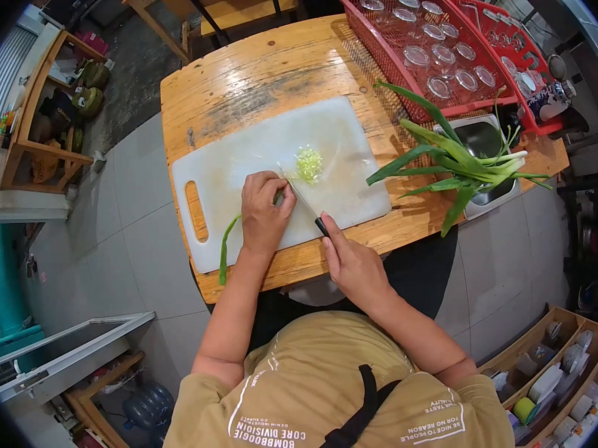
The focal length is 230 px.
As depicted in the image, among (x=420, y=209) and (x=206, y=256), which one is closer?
(x=420, y=209)

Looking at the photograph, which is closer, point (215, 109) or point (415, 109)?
point (415, 109)

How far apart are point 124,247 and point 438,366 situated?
1.566m

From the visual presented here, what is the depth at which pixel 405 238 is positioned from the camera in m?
0.399

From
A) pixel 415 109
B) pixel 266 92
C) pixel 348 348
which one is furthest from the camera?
pixel 266 92

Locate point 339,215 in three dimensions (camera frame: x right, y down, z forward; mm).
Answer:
(70, -15, 402)

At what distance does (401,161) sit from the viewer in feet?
0.989

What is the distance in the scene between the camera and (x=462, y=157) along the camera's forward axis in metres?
0.256

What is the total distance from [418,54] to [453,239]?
0.428 m

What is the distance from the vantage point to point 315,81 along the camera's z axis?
41.7cm

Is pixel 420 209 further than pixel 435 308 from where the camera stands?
No

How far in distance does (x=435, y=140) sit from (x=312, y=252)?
286mm

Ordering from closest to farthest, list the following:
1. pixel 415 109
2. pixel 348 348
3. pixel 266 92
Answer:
1. pixel 348 348
2. pixel 415 109
3. pixel 266 92

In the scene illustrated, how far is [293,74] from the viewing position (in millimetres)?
422

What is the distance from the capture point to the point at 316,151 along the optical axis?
1.316ft

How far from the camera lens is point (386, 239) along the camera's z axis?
40.2 centimetres

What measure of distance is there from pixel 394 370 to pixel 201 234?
419 millimetres

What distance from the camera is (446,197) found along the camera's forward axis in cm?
38.9

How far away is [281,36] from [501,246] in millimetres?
1435

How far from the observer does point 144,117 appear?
3.789ft

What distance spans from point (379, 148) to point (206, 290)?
447mm

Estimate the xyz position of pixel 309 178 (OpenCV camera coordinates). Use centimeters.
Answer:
(1.8, -8.1, 40.2)

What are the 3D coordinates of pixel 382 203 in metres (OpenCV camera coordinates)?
(0.149, -0.037, 0.392)
